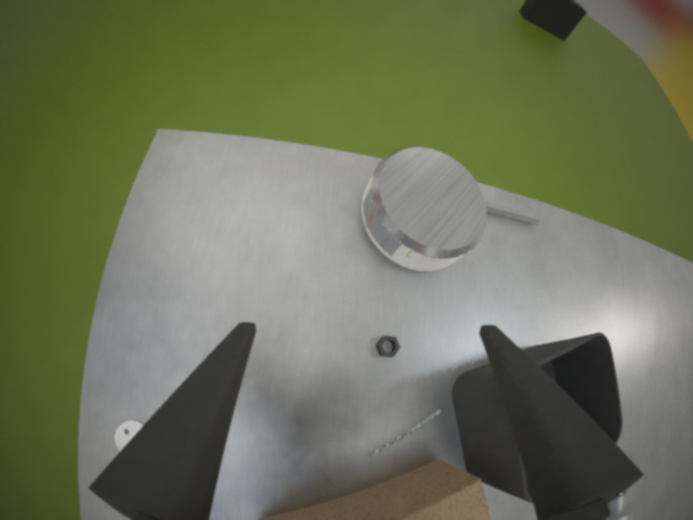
is the nut at (x=392, y=341) behind the spot at (x=239, y=43) depth-wise
True or false?
False.
ok so the bin at (x=491, y=419) and the can at (x=423, y=209), which one is further away from the camera in this shot
can
please estimate depth for the spot at (x=39, y=256)
(Unit: cm) Digits only.
67.8
Distance of the spot at (x=238, y=113) from the lens, in cm? Digits only.
96.0
Say the depth of the spot at (x=476, y=419). (Unit: cm) Digits only.
16.8
How far away from the viewer does the spot at (x=235, y=417) sit, in cm? Digits only.
16.9
Estimate the distance between the camera and the spot at (x=296, y=265). (Unit: cm) Digits only.
20.7
Depth estimate for the spot at (x=101, y=364), please. (Unit: cm) Digits only.
16.0
